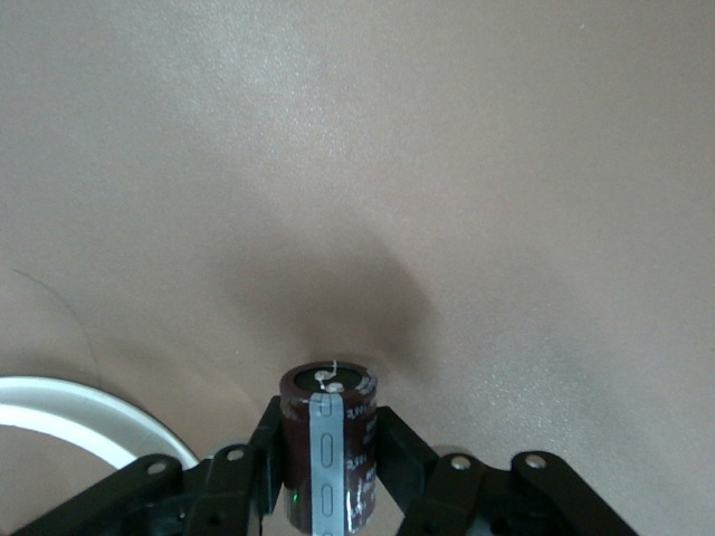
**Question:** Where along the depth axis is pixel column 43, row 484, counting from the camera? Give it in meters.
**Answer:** 0.178

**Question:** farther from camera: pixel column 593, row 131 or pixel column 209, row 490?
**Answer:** pixel column 593, row 131

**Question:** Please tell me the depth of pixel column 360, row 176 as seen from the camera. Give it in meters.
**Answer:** 0.159

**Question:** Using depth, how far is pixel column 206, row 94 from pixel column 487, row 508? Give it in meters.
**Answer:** 0.157

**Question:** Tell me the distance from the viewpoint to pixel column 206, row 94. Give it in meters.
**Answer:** 0.155

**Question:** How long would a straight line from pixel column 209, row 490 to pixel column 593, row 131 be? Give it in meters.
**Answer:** 0.168

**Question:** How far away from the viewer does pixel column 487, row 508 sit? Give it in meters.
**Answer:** 0.101

